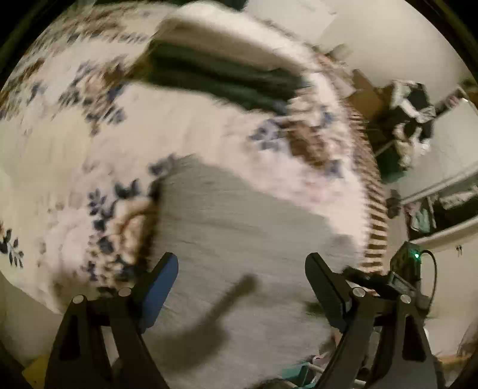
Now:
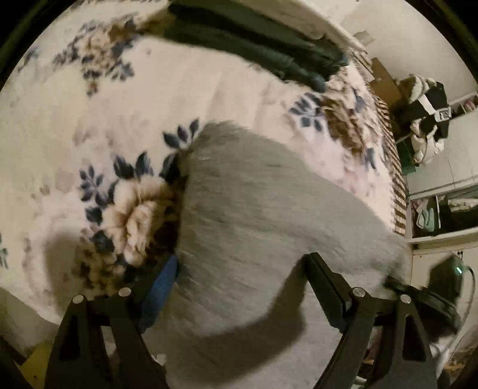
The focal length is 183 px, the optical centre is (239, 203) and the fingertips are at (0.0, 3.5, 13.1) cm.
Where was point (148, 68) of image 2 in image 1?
[137, 111]
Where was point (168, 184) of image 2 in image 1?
[154, 202]
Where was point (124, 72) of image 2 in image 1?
[117, 116]
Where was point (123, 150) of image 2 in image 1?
[121, 177]
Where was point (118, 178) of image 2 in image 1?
[117, 198]
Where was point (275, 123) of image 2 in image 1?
[234, 151]
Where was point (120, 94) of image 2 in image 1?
[116, 135]
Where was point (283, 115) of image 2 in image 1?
[242, 142]
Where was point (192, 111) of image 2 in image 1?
[169, 146]
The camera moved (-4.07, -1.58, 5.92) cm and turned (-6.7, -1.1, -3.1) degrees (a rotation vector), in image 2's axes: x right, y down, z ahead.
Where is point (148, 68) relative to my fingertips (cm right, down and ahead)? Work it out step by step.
In image 1: (137, 111)
Lens distortion: too large to triangulate
Depth ≈ 16.1 cm
Right of the camera ≈ -11.3 cm
Down from the camera ≈ -17.1 cm
Offset = (right, down, depth) - fingertips = (-11.3, -17.1, 16.1) - (0.0, 3.5, 13.1) = (-11.3, -20.6, 3.0) cm
Between the fingers? no
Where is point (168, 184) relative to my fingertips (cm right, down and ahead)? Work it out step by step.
In image 1: (154, 202)
Lens distortion: too large to triangulate
Depth ≈ 17.8 cm
Right of the camera ≈ -7.3 cm
Down from the camera ≈ -2.0 cm
Offset = (right, down, depth) - fingertips = (-7.3, -2.0, 17.8) - (0.0, 3.5, 13.1) = (-7.3, -5.5, 4.7) cm
Between the fingers? no
